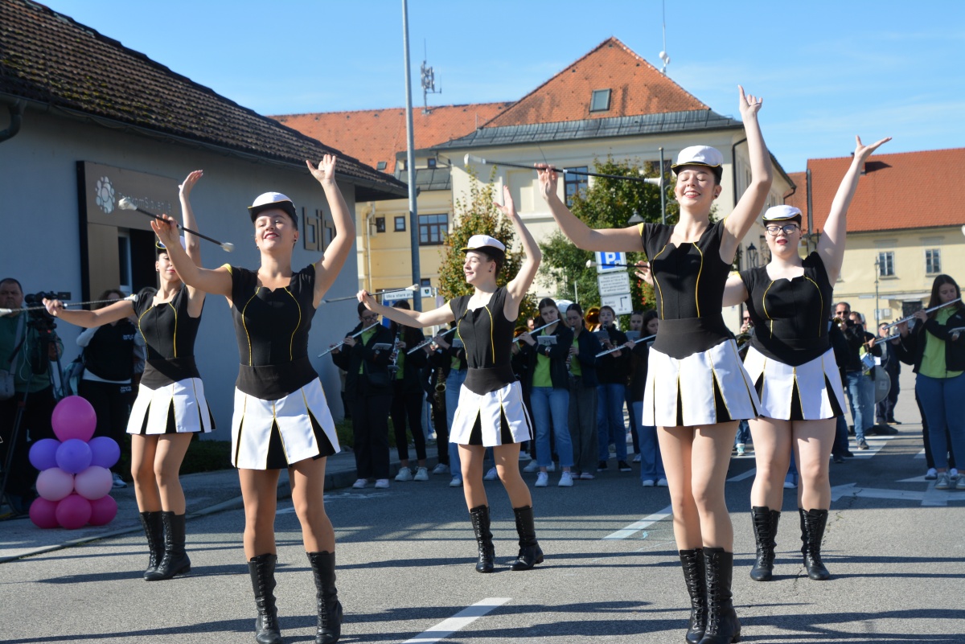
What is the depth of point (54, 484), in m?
9.516
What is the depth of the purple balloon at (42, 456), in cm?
958.6
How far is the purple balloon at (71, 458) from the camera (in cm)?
951.6
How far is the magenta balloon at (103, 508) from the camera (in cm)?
984.4
